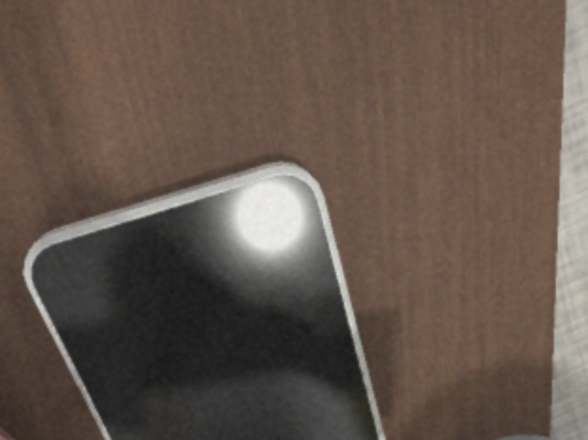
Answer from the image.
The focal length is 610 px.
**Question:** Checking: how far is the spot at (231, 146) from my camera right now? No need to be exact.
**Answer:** 0.16 m

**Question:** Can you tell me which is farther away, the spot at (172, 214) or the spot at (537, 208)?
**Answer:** the spot at (537, 208)

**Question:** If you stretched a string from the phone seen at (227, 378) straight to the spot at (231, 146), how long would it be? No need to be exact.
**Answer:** 0.06 m

